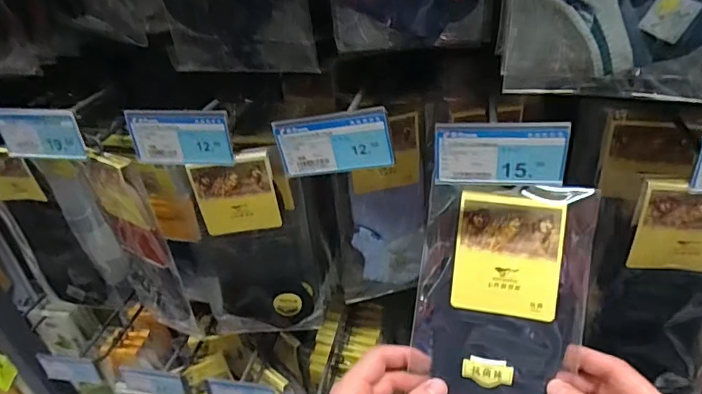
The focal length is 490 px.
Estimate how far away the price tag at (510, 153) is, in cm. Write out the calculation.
Edges: (434, 153), (567, 153)
Real size ≈ 8.6 cm
Apparent size = 567 − 434 = 133 px
Depth = focal length × real size / apparent size = 490 × 8.6 / 133 = 31.7 cm
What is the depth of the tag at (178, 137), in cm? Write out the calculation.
Edges: (131, 137), (230, 137)
Real size ≈ 7.6 cm
Apparent size = 230 − 131 = 99 px
Depth = focal length × real size / apparent size = 490 × 7.6 / 99 = 37.6 cm
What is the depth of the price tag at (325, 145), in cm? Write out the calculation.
Edges: (278, 150), (390, 134)
Real size ≈ 7.9 cm
Apparent size = √((390 − 278)² + (150 − 134)²) = 113 px
Depth = focal length × real size / apparent size = 490 × 7.9 / 113 = 34.3 cm
